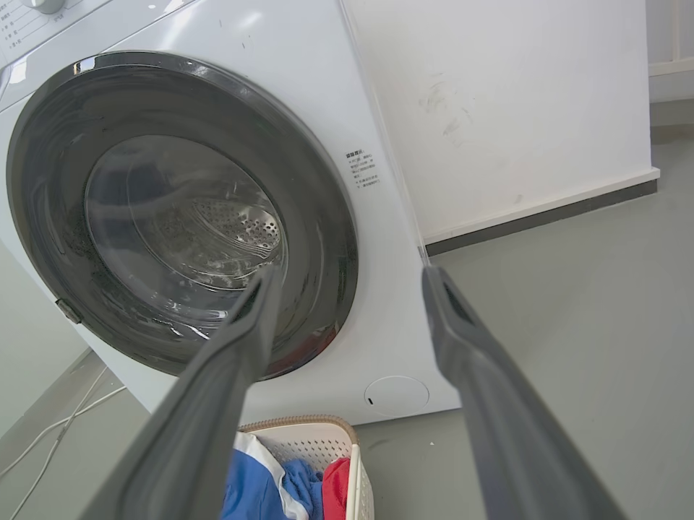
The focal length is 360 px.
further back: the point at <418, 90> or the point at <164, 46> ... point at <418, 90>
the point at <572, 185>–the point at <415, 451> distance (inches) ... 33.6
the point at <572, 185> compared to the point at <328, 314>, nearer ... point at <328, 314>
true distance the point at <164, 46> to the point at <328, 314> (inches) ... 14.8
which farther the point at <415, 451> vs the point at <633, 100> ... point at <633, 100>
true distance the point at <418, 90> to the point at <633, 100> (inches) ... 22.0
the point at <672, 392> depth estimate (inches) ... 22.0
